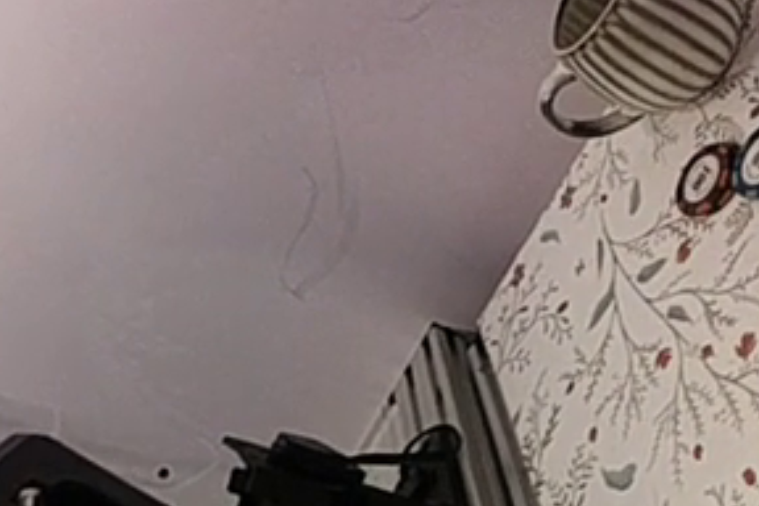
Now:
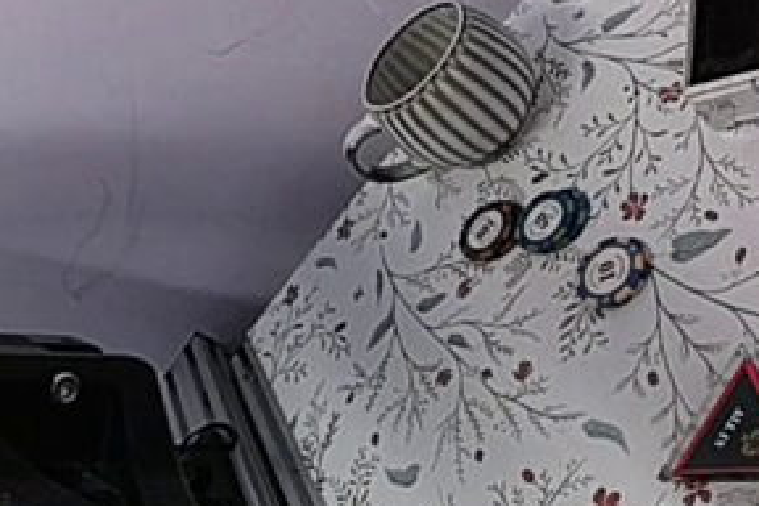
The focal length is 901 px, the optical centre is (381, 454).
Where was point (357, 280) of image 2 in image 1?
[578, 253]
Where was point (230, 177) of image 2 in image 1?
[444, 153]
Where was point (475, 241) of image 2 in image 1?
[691, 193]
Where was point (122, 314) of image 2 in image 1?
[350, 310]
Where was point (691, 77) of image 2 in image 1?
out of view
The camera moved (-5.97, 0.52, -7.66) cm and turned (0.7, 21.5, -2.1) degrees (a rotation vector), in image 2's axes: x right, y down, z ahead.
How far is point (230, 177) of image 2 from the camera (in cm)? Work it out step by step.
In image 1: (444, 153)
Lens distortion: too large to triangulate
Depth ≈ 67.1 cm
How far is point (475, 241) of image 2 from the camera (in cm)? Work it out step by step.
In image 1: (691, 193)
Lens distortion: too large to triangulate
Depth ≈ 51.9 cm
